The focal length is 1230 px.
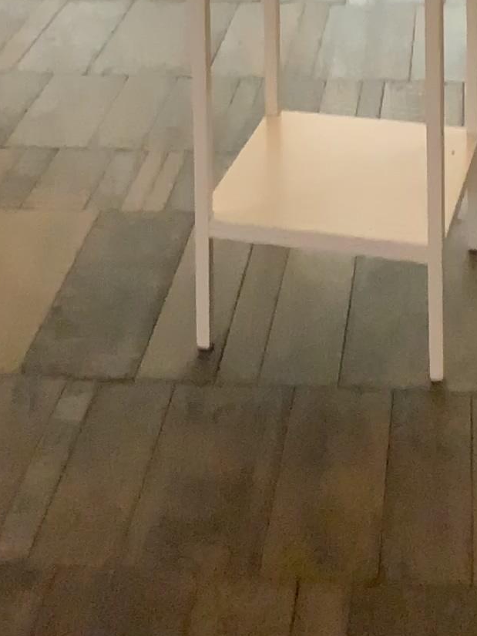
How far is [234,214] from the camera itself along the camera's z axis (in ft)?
7.60

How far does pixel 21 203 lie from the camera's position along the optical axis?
294 cm

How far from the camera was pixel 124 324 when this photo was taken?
2.53m

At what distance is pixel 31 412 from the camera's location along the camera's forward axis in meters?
2.33

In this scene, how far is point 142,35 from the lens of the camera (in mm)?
3707

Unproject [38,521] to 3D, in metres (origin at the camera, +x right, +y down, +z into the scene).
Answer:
(-0.32, 0.33, 2.10)

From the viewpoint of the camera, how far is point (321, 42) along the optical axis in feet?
12.3

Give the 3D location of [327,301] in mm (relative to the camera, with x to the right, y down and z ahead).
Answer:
(182, -33, 2546)

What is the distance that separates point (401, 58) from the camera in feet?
11.5

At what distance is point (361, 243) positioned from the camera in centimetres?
222

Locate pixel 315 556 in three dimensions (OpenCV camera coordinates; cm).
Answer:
(12, 37, 199)

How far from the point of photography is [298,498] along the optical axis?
2.10 meters
